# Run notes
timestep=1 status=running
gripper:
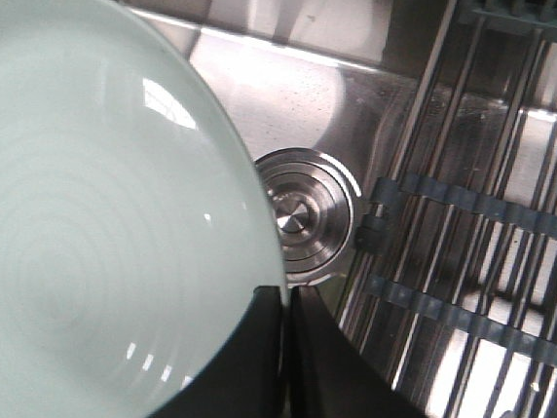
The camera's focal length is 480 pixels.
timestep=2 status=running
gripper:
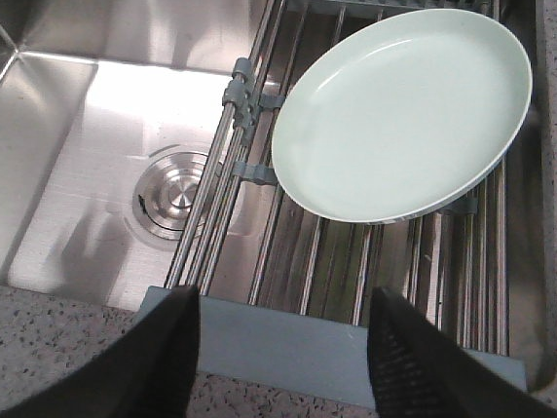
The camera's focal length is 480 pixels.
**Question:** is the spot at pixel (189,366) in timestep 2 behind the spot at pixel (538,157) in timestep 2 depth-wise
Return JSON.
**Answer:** {"answer": false}

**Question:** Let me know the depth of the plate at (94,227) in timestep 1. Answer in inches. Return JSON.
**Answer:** {"answer_in": 5.8}

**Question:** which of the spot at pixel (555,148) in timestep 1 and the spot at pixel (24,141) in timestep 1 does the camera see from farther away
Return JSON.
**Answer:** {"answer": "spot at pixel (555,148) in timestep 1"}

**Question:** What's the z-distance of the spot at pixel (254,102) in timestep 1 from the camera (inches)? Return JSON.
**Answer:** {"answer_in": 20.0}

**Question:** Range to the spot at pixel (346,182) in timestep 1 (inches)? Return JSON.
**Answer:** {"answer_in": 18.3}

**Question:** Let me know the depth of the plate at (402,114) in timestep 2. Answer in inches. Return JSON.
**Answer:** {"answer_in": 13.1}

